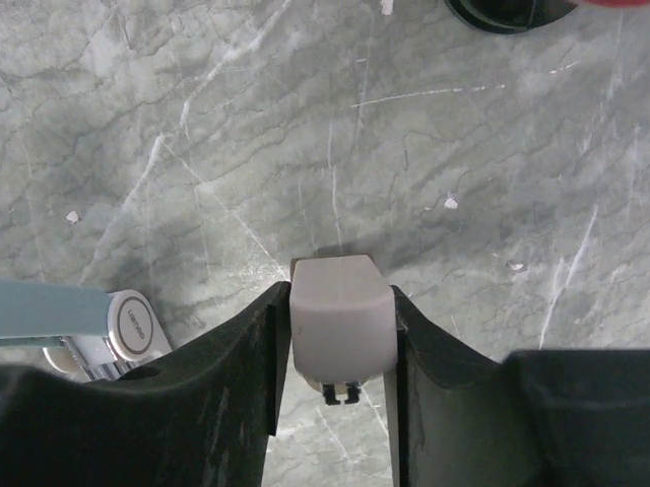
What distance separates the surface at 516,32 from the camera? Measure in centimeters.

It's roughly 12.8 cm from the lens.

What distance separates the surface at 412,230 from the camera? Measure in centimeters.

It's roughly 15.7 cm from the lens.

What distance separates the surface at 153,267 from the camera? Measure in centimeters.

It's roughly 16.9 cm from the lens.

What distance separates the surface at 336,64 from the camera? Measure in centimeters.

It's roughly 13.6 cm from the lens.

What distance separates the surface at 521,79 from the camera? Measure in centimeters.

It's roughly 13.4 cm from the lens.

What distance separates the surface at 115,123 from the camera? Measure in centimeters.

It's roughly 14.8 cm from the lens.

